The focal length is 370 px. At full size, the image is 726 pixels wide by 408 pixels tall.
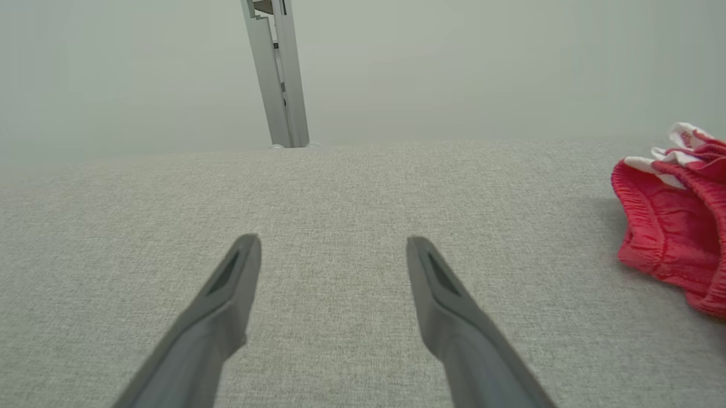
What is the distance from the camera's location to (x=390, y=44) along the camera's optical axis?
62.1 centimetres

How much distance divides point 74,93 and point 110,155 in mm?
135

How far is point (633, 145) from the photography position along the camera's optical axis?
38.0 cm

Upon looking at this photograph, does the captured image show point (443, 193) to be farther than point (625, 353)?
Yes

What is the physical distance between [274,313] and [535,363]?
0.137m

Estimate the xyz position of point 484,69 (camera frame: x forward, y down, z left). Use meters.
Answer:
(0.643, -0.222, -0.199)

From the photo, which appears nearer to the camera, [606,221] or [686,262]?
[686,262]

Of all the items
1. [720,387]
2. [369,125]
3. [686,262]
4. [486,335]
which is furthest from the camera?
[369,125]

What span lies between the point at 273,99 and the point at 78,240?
46.1cm

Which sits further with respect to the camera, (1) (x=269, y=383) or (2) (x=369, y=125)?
(2) (x=369, y=125)

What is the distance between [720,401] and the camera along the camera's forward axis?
16.9 centimetres

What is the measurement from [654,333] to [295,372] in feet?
0.601

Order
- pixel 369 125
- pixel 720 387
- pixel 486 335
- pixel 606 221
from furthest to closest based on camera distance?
pixel 369 125
pixel 606 221
pixel 720 387
pixel 486 335

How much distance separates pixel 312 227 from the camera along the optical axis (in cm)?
27.3

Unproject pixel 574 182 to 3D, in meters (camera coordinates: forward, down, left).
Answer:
(0.319, -0.017, -0.170)

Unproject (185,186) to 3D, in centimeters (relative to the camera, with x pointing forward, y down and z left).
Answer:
(33.9, -1.7, 17.0)

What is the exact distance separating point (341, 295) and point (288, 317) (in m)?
0.034

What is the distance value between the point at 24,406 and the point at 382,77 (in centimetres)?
61.7

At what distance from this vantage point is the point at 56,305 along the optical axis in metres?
0.217

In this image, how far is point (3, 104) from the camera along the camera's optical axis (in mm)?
663

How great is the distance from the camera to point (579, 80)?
0.653 m

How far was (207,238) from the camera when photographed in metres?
0.266

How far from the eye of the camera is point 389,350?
19.0 cm
